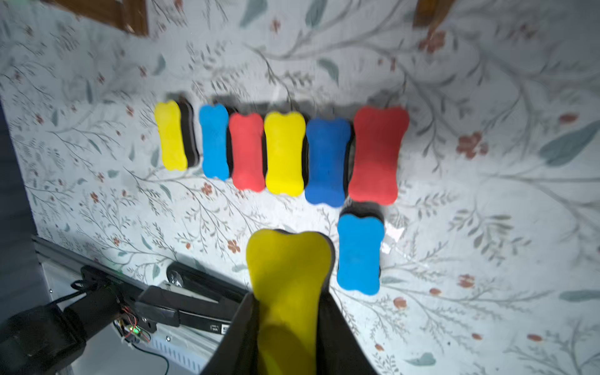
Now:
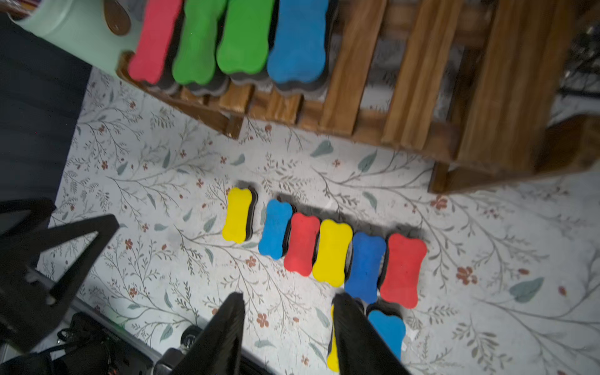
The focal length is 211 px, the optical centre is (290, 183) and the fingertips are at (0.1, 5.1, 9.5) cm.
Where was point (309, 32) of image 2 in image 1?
out of view
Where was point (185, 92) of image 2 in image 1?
out of view
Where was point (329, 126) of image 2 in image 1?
out of view
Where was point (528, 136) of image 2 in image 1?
out of view
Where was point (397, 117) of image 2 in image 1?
out of view
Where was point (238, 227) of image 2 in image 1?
[176, 152]
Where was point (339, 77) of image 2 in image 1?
out of view
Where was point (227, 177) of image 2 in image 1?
[154, 93]
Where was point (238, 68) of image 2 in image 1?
out of view
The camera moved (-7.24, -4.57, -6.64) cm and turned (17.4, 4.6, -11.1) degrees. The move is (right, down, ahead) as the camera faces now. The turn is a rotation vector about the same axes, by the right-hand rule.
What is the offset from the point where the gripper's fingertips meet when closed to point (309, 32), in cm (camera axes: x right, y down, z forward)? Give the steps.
Same point in image 1: out of view, so can't triangulate
Depth ~ 13.1 cm
Right of the camera ~ 1.2 cm
Down from the camera ~ -8.8 cm
From the fingertips = (right, down, depth) - fingertips = (1.2, -8.8, 13.1) - (0.1, 5.1, 9.5) = (1.1, -13.9, 3.6) cm
Between the fingers? no
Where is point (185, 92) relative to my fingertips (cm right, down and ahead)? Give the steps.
Same point in image 1: out of view, so can't triangulate
Depth ~ 18.1 cm
Right of the camera ~ -9.0 cm
Down from the camera ~ -7.3 cm
From the fingertips = (right, down, depth) - fingertips = (-9.0, -7.3, 18.1) - (0.1, 5.1, 9.5) = (-9.1, -12.4, 8.6) cm
Between the fingers? no
